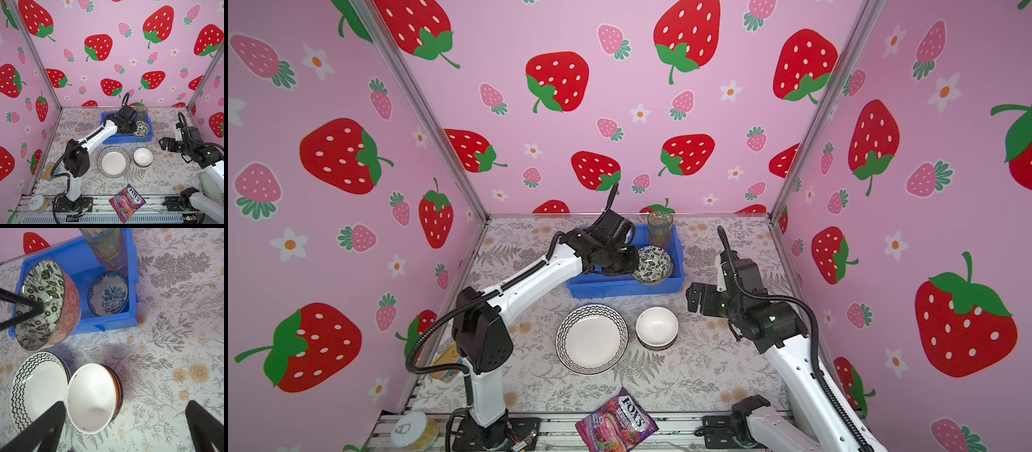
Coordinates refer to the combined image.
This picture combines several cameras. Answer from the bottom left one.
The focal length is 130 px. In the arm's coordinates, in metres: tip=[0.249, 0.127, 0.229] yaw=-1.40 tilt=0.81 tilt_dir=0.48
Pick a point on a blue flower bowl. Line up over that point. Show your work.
Blue flower bowl: at (108, 293)
Spot straight below the gripper: (152, 387)
Error right in the picture ≈ -0.108 m
Error up in the picture ≈ 0.239 m
Picture right, in the arm's axes = (cos(yaw), sin(yaw)) = (cos(-1.40), sin(-1.40)) = (0.170, -0.985)
Picture up, in the arm's axes = (-sin(yaw), cos(yaw)) = (0.985, 0.170)
Move = error right × picture right + error up × picture up = -0.108 × (0.170, -0.985) + 0.239 × (0.985, 0.170) = (0.217, 0.147) m
Goal = tip + move = (0.249, 0.127) + (0.217, 0.147) = (0.466, 0.274) m
Distance to move = √(0.217² + 0.147²) = 0.262 m
Already lined up (within 0.02 m)? 0.262 ≥ 0.02, so no
